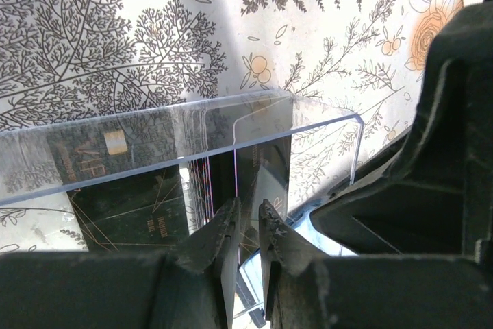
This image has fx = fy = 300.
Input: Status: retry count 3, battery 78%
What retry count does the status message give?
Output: 3
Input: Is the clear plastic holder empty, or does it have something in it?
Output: The clear plastic holder has dark, flat items in it.
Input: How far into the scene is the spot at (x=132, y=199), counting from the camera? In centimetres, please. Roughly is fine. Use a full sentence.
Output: From the viewpoint of this photo, the spot at (x=132, y=199) is 16 centimetres away.
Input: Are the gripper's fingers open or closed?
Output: nearly closed
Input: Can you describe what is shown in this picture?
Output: Dark gripper fingers are at a clear plastic holder with dark, card-like items in it, on a cloth or surface printed with branches and flowers.
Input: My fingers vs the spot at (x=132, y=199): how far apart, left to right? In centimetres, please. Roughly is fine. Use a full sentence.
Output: The arm's lateral step to align the jaws with the spot at (x=132, y=199) is 6 centimetres to the left.
